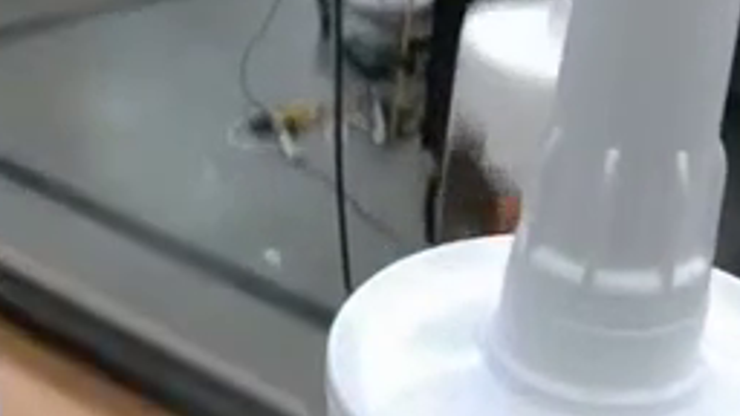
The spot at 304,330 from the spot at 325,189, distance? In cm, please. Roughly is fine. The distance is about 58 cm.
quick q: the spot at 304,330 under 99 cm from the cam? No.
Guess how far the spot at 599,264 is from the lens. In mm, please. 74 mm.
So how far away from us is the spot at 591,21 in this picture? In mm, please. Approximately 71 mm.
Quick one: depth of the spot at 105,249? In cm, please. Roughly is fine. I'd say 205 cm.
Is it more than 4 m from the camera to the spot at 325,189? No.
